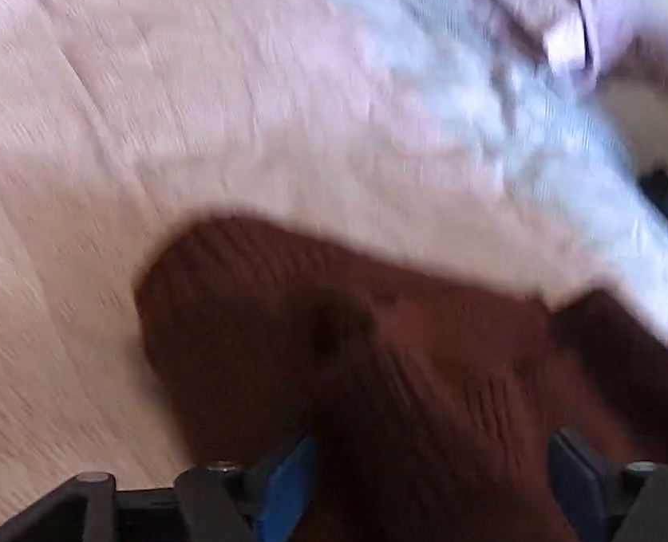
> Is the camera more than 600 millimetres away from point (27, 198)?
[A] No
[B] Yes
[A]
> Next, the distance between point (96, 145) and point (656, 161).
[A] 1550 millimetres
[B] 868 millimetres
[B]
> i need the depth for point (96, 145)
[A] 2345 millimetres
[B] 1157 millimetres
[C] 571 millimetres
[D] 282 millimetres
[D]
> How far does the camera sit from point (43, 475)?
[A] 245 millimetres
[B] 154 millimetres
[B]
